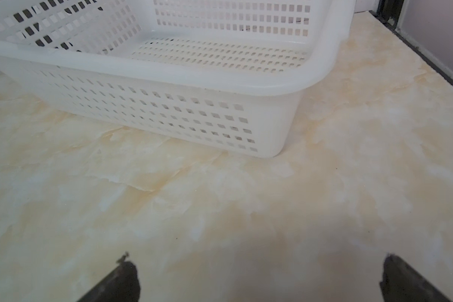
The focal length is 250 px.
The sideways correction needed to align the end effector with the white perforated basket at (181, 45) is 115 millimetres left.
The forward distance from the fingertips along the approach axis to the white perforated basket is 333 millimetres.
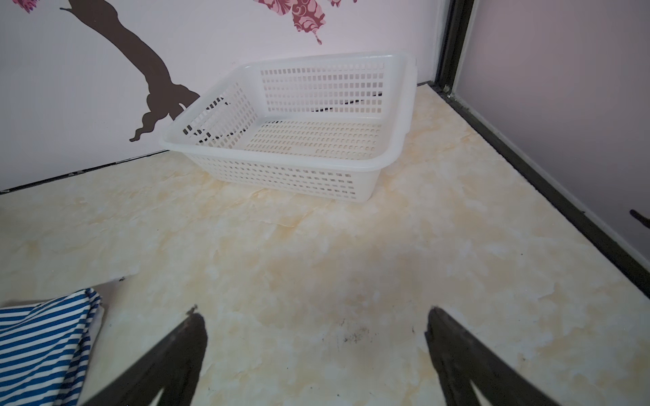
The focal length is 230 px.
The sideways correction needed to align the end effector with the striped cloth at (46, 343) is 307 millimetres left.
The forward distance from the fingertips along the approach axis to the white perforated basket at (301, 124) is 422 millimetres.
